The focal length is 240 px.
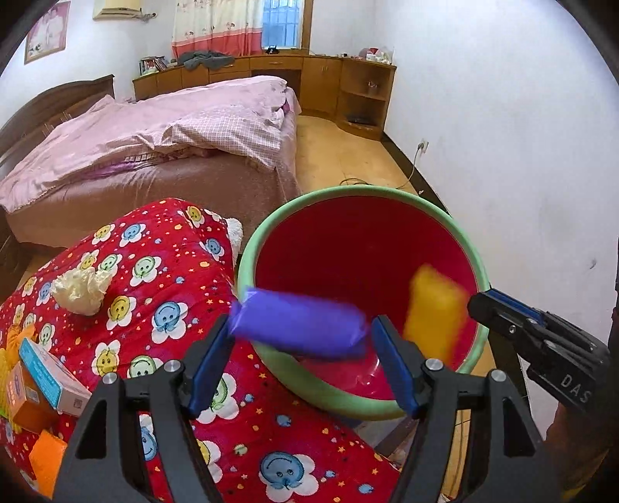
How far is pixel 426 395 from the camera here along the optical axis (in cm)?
6.2

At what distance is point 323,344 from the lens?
0.102 metres

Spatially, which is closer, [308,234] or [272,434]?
[272,434]

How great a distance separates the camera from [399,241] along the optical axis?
0.298 metres

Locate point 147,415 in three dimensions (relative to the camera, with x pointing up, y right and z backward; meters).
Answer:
(-0.113, -0.113, -0.111)

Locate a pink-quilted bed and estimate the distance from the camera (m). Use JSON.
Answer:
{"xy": [163, 128], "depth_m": 0.590}

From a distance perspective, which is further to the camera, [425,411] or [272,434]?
[272,434]

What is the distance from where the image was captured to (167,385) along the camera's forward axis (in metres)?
0.061

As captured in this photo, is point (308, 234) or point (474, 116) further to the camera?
point (474, 116)

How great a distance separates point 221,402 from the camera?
0.418 feet

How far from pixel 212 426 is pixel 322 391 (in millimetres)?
78

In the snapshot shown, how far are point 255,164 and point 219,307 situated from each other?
0.514m

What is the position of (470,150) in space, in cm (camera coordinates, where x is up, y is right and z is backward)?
(52.4, 81.2, -89.1)

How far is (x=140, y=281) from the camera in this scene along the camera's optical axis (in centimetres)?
18.9

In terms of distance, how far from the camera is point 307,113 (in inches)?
98.30

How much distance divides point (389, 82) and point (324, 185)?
4.427 ft

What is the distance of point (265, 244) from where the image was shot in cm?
21.1

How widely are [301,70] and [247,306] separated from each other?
295.4 cm
